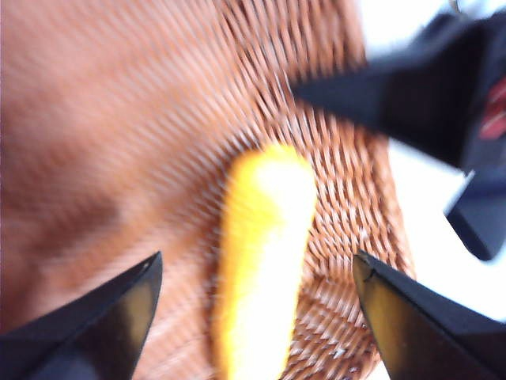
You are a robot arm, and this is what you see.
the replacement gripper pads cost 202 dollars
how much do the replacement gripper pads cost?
they cost 202 dollars.
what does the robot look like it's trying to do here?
it looks like it's reaching to pick up a long yellow object from a brown woven surface.
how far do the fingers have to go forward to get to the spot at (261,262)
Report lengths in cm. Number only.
4.6
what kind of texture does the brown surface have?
it has a ribbed, woven texture like wicker.
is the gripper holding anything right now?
nothing that i can see
